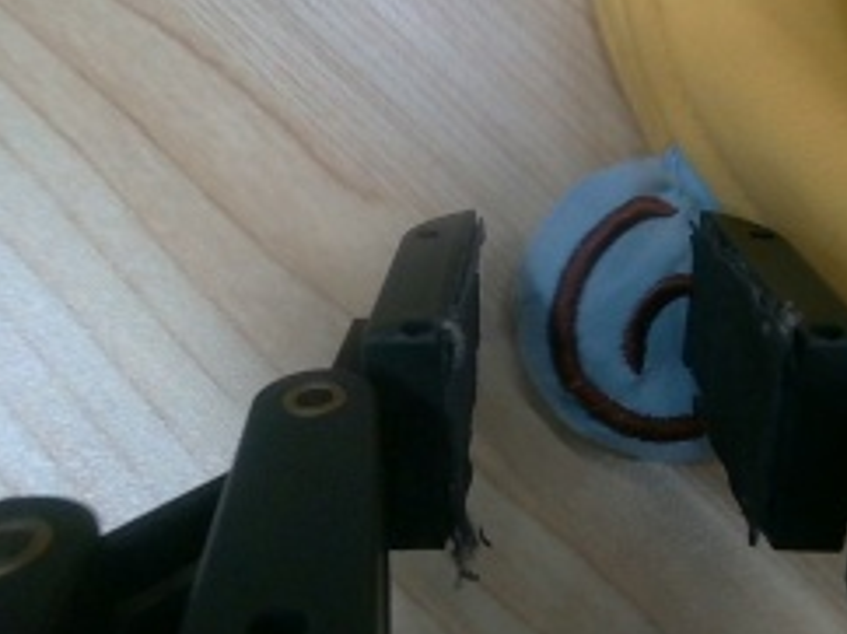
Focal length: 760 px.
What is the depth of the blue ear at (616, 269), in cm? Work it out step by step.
Physical span: about 4.5 cm
Edges: (611, 449), (620, 161)
Span in pixels = sqrt((620 - 611)^2 + (449 - 161)^2) = 288 px
Depth = focal length * physical span / span in pixels = 760 * 4.5 / 288 = 11.9 cm
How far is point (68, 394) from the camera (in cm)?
10.7
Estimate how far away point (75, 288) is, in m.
0.110
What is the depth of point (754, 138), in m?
0.099
